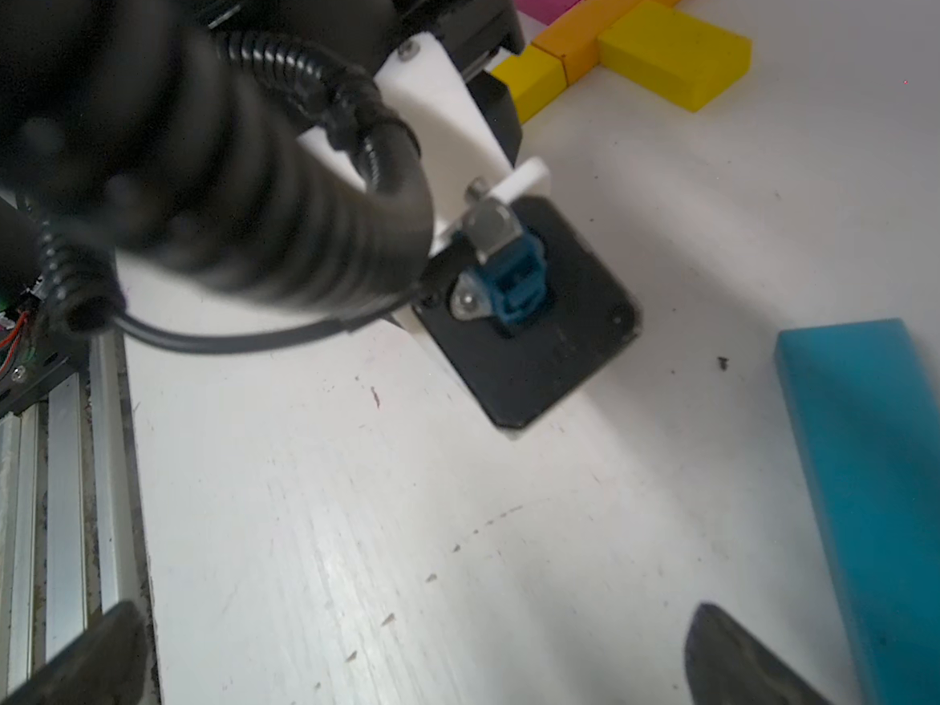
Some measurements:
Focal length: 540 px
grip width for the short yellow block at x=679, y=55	3.6 centimetres.
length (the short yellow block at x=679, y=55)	6.2 centimetres.
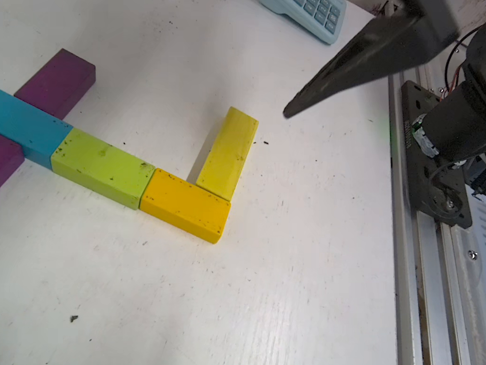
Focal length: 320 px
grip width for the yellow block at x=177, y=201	3.1 centimetres.
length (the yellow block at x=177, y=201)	5.8 centimetres.
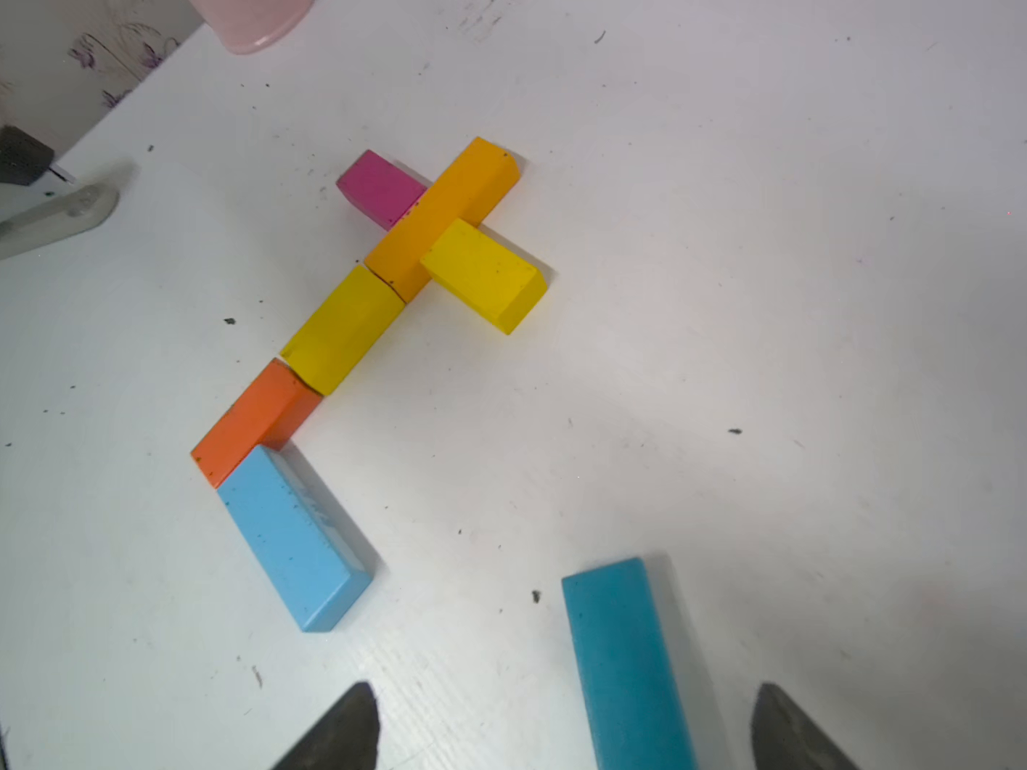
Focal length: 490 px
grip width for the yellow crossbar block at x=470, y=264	3.2 centimetres.
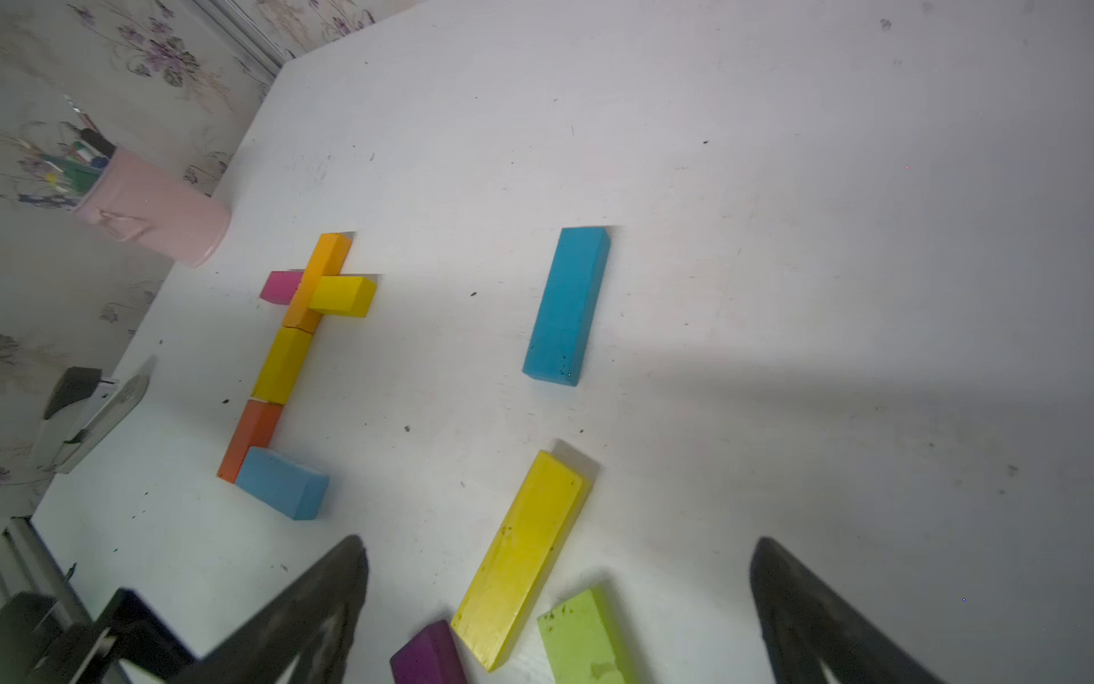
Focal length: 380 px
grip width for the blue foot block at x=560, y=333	3.2 centimetres.
